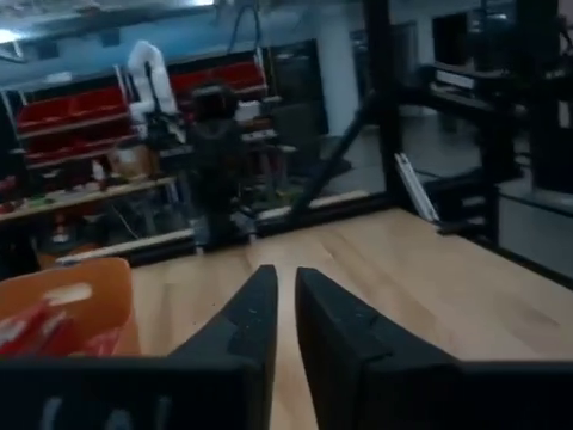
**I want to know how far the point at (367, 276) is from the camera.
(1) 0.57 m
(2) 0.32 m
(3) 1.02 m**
1

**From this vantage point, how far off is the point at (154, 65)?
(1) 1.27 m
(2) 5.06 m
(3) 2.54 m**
3

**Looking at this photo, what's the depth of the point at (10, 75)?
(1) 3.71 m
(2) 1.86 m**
1

